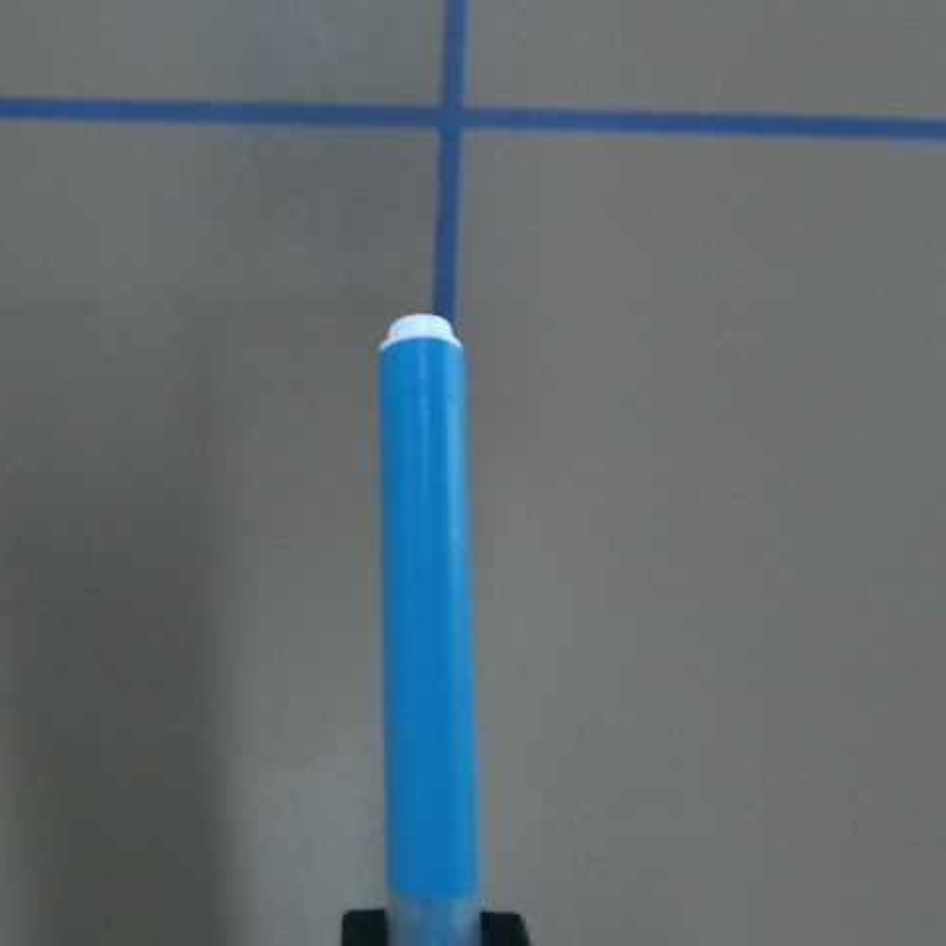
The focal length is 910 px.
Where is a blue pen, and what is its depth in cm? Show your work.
Position in the image: (428, 700)
Endpoints: (385, 631), (470, 629)
Span in the image = sqrt((470 - 385)**2 + (631 - 629)**2) = 85 px
Physical span ~ 1.5 cm
Distance from the camera = focal length * physical span / span in the image = 910 * 1.5 / 85 = 16.1 cm
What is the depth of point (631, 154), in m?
0.406
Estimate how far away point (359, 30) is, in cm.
40.7
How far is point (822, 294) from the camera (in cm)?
40.6
